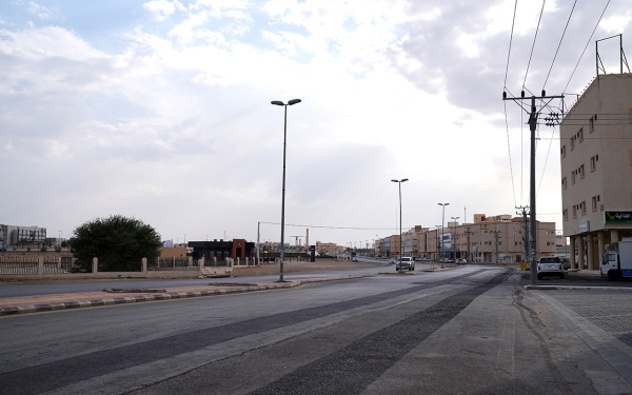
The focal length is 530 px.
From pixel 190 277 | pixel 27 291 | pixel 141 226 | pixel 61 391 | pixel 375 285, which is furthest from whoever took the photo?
pixel 141 226

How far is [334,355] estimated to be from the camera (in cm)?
834

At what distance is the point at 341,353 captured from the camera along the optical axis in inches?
336

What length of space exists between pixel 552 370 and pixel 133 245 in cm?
5060

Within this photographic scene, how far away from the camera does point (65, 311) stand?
51.9ft

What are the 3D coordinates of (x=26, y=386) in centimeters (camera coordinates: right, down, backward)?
(-338, 220, -622)

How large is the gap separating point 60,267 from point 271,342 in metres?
32.9

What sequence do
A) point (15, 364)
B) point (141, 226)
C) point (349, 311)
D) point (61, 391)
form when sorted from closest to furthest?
point (61, 391) → point (15, 364) → point (349, 311) → point (141, 226)

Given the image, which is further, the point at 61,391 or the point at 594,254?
the point at 594,254

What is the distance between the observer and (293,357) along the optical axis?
814 cm

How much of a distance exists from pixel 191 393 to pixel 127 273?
38562mm

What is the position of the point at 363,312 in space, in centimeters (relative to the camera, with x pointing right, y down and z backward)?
(139, 333, -1547)

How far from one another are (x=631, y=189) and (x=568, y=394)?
51.7 metres

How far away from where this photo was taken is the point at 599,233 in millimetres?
55469

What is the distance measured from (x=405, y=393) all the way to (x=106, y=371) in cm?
392

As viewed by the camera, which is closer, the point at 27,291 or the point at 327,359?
the point at 327,359

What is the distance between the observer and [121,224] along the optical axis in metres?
54.7

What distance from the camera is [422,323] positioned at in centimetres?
1284

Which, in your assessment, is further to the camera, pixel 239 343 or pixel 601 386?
pixel 239 343

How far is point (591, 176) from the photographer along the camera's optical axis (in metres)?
55.5

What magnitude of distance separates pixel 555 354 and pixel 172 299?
15239mm

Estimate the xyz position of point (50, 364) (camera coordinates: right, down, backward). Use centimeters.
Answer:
(-373, 235, -746)

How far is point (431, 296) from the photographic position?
2291 cm
